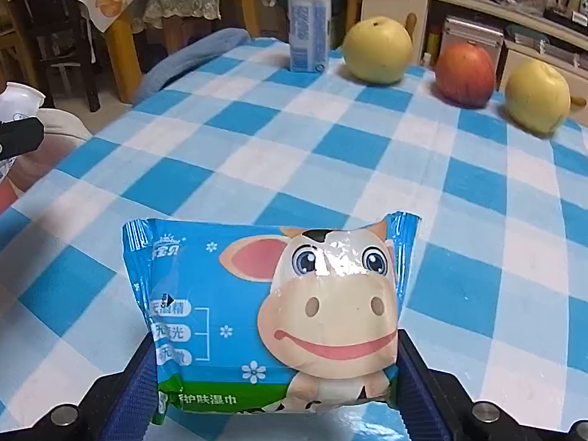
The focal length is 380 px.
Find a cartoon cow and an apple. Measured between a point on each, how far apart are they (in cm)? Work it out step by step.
Cartoon cow: pixel (326, 318), depth ≈ 10.3 cm
Apple: pixel (378, 42), depth ≈ 36.5 cm
Gap in the image plane ≈ 25.5 cm
Depth gap = 36.5 − 10.3 = 26.2 cm
Total distance = √(gap in the image plane² + depth gap²) = √(25.5² + 26.2²) = 36.6 cm
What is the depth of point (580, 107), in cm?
99.0
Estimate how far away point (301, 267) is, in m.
0.109
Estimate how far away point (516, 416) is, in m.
0.154
